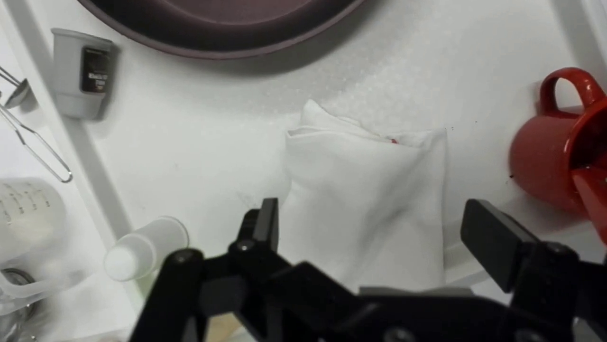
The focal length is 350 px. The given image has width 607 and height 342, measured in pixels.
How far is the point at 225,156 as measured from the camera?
0.321m

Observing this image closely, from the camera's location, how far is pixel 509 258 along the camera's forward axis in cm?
12.3

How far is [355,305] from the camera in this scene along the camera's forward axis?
0.272 feet

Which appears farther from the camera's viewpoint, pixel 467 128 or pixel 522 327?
pixel 467 128

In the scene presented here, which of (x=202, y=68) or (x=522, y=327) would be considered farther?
(x=202, y=68)

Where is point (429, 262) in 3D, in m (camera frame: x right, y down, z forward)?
(0.103, 0.075, 0.284)

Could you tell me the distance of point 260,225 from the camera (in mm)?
130

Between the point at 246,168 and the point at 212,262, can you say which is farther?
the point at 246,168

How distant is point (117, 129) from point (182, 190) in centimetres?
8.5

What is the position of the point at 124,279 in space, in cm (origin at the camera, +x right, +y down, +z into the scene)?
(-13.5, 8.2, 26.4)

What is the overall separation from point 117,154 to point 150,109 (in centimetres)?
5.3

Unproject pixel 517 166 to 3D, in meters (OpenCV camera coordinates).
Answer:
(0.177, -0.004, 0.287)

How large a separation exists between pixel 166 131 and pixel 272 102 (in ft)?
0.339

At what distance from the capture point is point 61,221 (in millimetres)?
337

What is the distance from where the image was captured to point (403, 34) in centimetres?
30.2

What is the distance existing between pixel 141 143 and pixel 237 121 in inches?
3.72

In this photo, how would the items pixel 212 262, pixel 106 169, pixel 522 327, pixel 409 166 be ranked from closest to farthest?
pixel 522 327 < pixel 212 262 < pixel 409 166 < pixel 106 169

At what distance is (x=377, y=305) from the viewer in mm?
82

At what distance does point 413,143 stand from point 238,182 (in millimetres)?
158

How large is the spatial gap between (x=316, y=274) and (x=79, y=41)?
301 millimetres

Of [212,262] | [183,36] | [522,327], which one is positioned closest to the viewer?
[522,327]

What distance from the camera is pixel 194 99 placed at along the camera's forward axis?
0.320 m

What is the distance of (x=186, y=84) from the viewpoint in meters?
0.320
